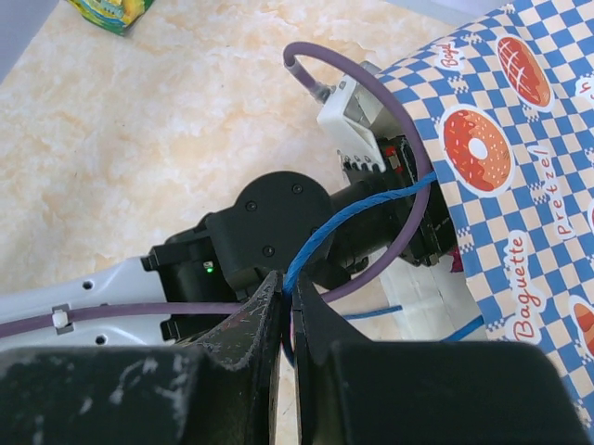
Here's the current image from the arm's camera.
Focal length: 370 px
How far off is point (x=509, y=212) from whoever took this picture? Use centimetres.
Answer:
about 23.0 cm
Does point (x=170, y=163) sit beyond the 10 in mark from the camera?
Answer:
yes
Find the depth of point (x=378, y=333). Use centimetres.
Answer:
about 36.8 cm
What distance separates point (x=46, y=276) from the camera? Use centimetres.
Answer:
about 45.7 cm
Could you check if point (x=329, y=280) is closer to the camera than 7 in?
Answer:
no
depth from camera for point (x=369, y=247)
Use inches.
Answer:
about 10.4 in
